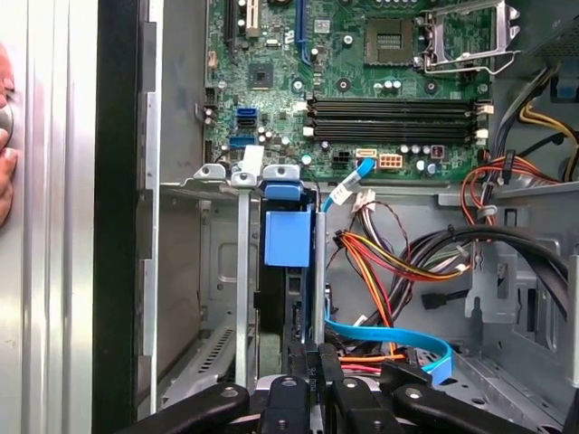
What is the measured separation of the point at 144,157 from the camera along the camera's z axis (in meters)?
0.162

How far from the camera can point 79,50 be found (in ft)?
1.101

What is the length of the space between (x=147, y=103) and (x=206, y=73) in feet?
0.553

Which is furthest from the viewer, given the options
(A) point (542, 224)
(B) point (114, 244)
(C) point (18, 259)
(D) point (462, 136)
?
(C) point (18, 259)

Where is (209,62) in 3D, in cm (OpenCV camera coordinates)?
(-7.0, -14.0, 31.2)

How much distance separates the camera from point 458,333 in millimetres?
322

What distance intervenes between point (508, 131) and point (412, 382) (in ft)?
0.852

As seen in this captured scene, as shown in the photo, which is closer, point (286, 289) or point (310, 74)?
point (286, 289)

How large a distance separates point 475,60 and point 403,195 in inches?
4.99

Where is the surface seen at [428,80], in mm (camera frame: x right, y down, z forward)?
(120, -121, 306)

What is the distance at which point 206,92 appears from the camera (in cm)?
30.8

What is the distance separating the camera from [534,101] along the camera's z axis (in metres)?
0.312

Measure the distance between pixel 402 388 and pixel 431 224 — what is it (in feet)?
0.783

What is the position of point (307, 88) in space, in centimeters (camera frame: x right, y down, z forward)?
(1.5, -11.6, 31.0)

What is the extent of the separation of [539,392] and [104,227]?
28.5 centimetres

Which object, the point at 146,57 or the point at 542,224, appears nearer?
the point at 146,57

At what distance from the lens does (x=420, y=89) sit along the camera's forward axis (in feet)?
1.006

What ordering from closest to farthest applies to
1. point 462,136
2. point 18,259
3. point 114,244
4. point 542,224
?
1. point 114,244
2. point 542,224
3. point 462,136
4. point 18,259

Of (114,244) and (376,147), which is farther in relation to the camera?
(376,147)

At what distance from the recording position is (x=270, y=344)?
17.6 cm

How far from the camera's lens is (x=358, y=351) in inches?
10.12

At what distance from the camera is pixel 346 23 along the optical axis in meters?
0.309

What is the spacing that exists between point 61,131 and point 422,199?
34.2cm
